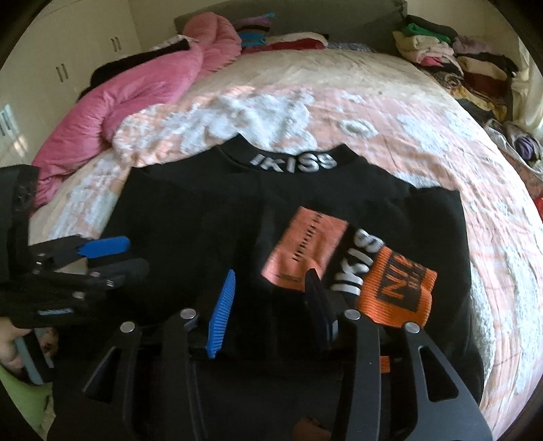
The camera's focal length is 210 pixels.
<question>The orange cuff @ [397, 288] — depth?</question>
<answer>4.6 inches</answer>
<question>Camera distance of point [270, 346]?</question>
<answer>4.3 inches</answer>
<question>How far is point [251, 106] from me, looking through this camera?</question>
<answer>14.4 inches</answer>
